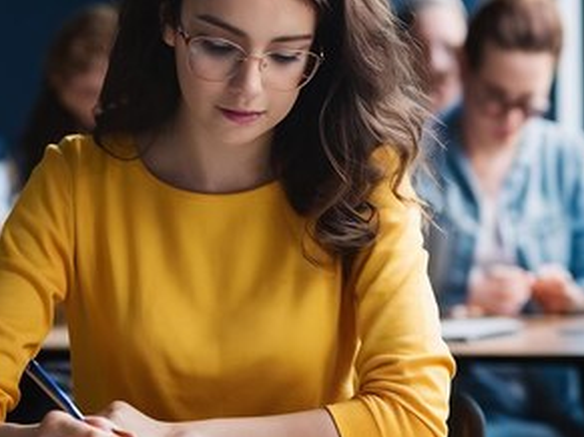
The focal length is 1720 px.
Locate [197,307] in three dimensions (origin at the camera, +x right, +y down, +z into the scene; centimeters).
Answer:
(-12, 12, 226)

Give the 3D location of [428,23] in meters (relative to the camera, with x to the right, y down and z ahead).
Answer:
(0.41, -0.59, 5.20)

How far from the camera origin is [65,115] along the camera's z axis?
4667 millimetres

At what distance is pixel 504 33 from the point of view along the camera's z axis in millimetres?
4108

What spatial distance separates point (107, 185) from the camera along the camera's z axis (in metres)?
2.29

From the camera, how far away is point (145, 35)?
2.28 meters

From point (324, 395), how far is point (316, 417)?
0.76 ft

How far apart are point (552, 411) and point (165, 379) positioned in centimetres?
170

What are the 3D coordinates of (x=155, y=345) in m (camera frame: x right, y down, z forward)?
(-0.18, 0.17, 2.24)

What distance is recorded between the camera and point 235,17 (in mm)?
2081

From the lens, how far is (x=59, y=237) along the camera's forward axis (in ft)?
7.40

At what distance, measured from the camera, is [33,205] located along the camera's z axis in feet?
7.43

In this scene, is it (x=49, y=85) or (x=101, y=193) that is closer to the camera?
(x=101, y=193)

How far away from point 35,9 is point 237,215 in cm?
675

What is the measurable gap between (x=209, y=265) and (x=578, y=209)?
2.18 m

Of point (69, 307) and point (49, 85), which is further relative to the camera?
point (49, 85)

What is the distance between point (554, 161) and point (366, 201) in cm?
208

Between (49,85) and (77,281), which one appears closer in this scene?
(77,281)

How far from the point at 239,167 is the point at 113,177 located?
17 centimetres

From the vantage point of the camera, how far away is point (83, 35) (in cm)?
476

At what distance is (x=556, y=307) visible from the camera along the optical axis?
3.98 metres
